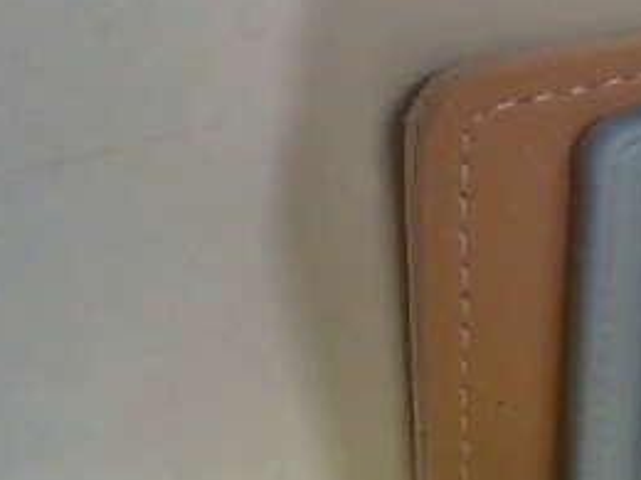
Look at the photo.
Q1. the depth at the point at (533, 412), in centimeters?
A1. 8.0 centimeters

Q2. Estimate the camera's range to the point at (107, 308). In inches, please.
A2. 2.6 inches

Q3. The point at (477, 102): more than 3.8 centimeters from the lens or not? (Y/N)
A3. Y

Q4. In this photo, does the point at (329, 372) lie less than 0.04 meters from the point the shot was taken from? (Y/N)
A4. N

